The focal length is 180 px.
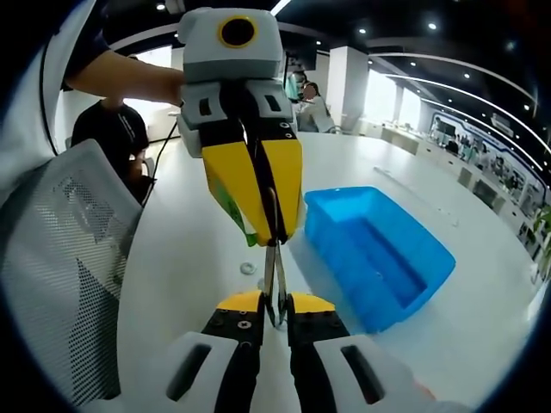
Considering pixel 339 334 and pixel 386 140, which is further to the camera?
pixel 386 140

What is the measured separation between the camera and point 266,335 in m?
0.122

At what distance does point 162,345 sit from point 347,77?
4.423 metres

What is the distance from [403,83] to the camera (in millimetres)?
3254

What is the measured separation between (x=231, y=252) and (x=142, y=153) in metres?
0.979

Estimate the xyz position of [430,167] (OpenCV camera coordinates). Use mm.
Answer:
(768, -217, 655)

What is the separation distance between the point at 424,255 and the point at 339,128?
2.326 metres

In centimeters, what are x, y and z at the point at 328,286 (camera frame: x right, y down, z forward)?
(5.1, 7.5, 16.5)

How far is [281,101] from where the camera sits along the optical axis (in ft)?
0.357

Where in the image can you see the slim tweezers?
(276,267)

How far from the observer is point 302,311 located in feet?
0.267

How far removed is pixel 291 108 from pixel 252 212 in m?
0.078

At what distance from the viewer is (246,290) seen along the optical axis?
158 mm

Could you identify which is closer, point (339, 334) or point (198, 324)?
point (339, 334)

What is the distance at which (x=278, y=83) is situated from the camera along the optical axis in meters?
0.123

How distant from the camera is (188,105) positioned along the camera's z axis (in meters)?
0.092

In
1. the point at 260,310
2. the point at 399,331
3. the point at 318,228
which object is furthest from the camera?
the point at 318,228

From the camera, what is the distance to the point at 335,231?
16.4 centimetres
